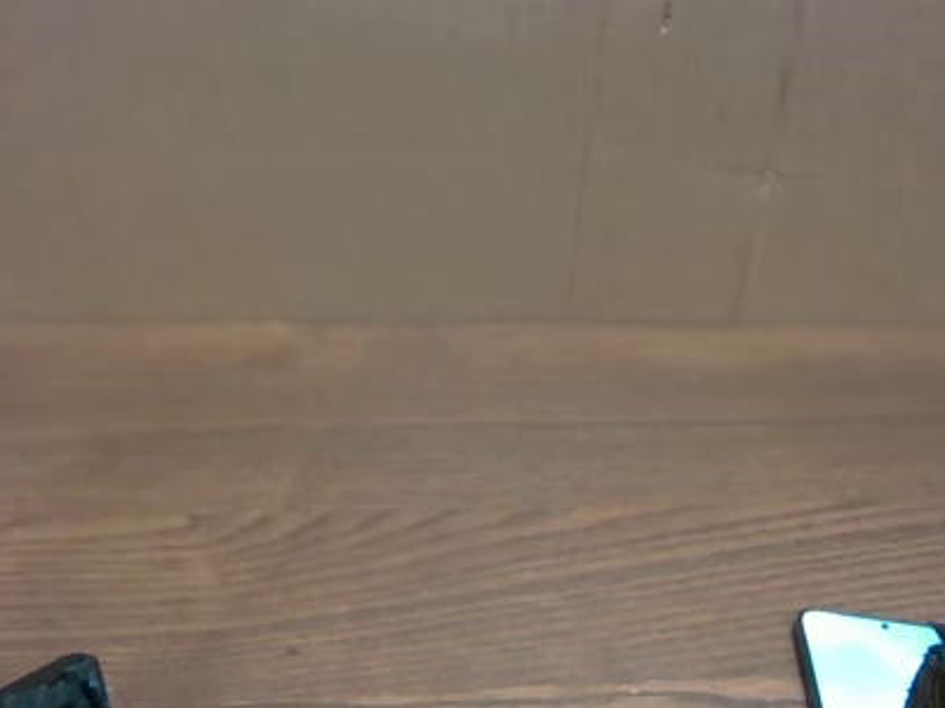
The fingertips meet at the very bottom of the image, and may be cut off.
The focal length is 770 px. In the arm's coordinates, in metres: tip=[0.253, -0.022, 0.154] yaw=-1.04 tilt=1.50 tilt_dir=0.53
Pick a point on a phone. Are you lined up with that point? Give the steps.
Phone: at (863, 650)
Spot straight below the gripper: below the picture
Offset right in the picture ~ 0.172 m
Offset up in the picture ~ 0.166 m
Picture right, in the arm's axes = (cos(yaw), sin(yaw)) = (cos(-1.04), sin(-1.04)) = (0.506, -0.862)
Picture up, in the arm's axes = (-sin(yaw), cos(yaw)) = (0.862, 0.506)
Move = offset right * picture right + offset up * picture up = 0.172 * (0.506, -0.862) + 0.166 * (0.862, 0.506) = (0.230, -0.064) m
Target = tip + move = (0.253, -0.022) + (0.230, -0.064) = (0.483, -0.086) m
Distance to move = sqrt(0.230**2 + (-0.064)**2) = 0.239 m
Lined up (within 0.02 m)? 0.239 >= 0.02, so no
